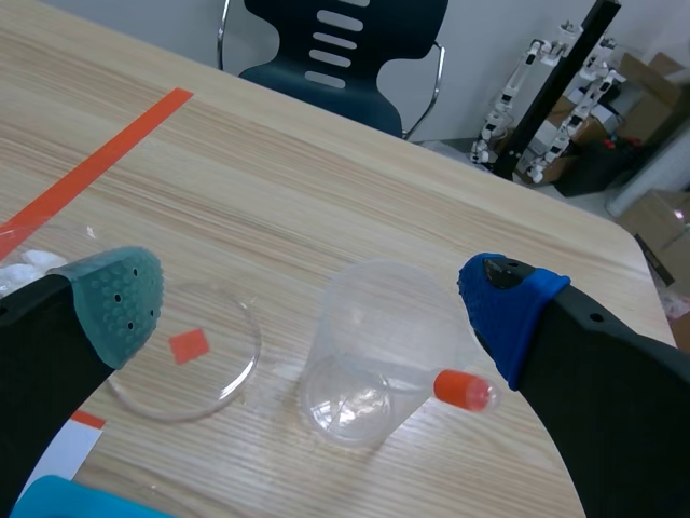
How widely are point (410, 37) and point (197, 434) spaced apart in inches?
39.74

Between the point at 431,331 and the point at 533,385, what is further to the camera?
the point at 431,331

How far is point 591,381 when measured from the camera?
76 mm

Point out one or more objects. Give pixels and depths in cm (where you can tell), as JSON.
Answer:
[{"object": "dropper", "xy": [463, 390], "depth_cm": 15.2}, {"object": "clear beaker", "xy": [361, 325]}]

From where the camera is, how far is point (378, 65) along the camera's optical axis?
42.48 inches

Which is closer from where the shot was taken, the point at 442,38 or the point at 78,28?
the point at 78,28

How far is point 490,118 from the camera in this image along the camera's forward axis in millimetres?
1680

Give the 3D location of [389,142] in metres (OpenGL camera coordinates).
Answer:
(0.043, 0.130, -0.482)

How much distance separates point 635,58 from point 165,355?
2.249 meters

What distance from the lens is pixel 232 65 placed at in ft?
3.763

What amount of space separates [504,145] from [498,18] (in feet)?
1.791

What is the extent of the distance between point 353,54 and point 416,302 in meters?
0.998

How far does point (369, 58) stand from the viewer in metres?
1.067

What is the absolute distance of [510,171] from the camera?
1.819m

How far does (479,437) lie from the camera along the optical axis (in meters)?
0.283

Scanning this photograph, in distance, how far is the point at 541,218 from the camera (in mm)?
467

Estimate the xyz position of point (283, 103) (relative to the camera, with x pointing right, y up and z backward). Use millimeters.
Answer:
(-78, 173, -474)

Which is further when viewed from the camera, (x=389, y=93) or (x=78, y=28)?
(x=389, y=93)
